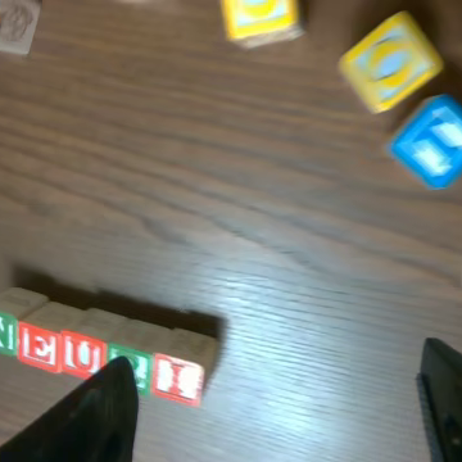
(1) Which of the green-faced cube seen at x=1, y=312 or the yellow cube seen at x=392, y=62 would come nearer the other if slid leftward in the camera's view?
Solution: the yellow cube
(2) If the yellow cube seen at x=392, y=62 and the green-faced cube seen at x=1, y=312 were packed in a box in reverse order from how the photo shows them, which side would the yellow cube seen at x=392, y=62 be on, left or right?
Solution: left
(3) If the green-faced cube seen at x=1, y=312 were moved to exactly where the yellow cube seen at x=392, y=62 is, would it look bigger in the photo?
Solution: yes
